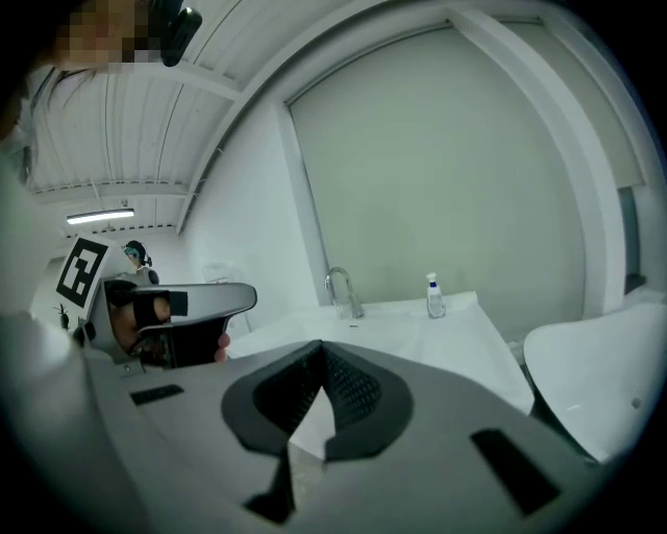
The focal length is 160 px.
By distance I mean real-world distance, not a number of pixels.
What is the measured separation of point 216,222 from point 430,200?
1.911 m

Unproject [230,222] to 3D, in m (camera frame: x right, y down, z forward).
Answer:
(-0.922, -0.413, 1.287)

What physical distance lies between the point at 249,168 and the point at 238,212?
37.7 cm

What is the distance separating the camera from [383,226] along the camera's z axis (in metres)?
0.759

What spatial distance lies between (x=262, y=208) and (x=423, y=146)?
3.392 feet

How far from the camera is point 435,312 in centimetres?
47.8

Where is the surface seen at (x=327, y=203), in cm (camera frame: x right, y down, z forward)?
(-1.8, -38.1, 90.7)

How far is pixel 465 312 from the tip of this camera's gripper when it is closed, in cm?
57.6

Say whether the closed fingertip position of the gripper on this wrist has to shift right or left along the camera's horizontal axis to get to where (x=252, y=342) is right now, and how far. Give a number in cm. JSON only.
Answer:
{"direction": "left", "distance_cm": 33.6}

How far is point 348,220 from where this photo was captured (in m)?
0.855

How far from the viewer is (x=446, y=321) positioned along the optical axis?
43.2cm

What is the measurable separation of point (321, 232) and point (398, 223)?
45.6cm

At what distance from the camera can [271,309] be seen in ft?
3.733

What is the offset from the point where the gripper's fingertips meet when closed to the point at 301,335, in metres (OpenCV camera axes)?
(-0.114, 0.232, 0.519)

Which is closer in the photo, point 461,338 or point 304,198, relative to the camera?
point 461,338

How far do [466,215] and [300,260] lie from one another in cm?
85.9

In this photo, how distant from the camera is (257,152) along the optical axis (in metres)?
0.975

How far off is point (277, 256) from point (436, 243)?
90.0 cm

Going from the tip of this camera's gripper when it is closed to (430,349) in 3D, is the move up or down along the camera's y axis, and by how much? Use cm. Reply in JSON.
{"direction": "down", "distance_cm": 15.5}

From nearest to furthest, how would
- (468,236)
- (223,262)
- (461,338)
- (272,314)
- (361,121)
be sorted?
1. (461,338)
2. (468,236)
3. (361,121)
4. (272,314)
5. (223,262)

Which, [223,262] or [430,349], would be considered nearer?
[430,349]

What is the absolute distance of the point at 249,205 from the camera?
1095 mm

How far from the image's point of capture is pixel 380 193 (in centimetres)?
73.5

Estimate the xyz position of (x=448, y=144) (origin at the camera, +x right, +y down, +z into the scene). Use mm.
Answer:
(541, -564, 511)

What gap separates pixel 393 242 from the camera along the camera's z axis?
74.2 centimetres

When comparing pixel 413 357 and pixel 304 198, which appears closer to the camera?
pixel 413 357

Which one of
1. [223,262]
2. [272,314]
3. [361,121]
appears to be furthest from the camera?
[223,262]
